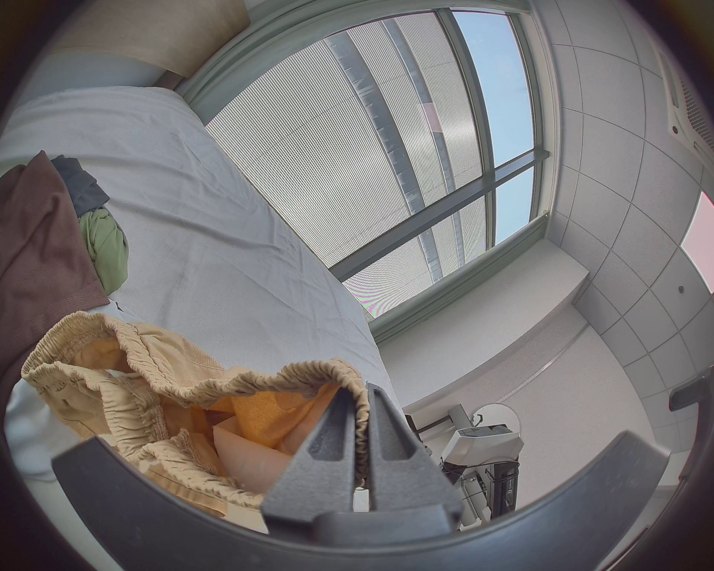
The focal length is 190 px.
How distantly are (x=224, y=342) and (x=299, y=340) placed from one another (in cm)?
26.6

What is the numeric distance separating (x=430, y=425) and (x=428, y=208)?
2388 millimetres

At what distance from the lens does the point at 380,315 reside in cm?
198.5

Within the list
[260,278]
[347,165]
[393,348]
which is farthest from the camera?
[393,348]

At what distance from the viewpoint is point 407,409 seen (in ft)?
6.010

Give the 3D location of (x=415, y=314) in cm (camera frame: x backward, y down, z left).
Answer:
(-200.5, 31.3, -63.9)

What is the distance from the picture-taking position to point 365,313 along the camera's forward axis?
1.942m

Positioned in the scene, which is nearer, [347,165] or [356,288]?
[347,165]

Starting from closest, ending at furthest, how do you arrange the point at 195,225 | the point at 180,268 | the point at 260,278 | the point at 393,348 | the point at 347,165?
the point at 180,268, the point at 195,225, the point at 260,278, the point at 347,165, the point at 393,348

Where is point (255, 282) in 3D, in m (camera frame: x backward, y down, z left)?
(-0.515, -0.009, 0.288)

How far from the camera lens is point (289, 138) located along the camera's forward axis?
872 millimetres

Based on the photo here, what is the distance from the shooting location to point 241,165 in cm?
86.7

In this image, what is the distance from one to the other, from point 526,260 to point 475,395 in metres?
1.856

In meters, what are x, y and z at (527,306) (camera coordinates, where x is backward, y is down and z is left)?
(-1.692, 0.233, -1.895)

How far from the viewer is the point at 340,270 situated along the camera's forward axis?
155.1 cm

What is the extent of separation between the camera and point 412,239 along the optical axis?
1.537 m

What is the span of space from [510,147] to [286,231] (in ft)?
7.069

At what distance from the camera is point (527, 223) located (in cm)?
191.6

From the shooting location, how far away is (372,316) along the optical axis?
2011 mm

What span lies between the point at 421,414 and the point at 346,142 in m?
2.941

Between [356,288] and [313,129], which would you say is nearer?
[313,129]

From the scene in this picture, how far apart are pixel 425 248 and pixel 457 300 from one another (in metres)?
0.909
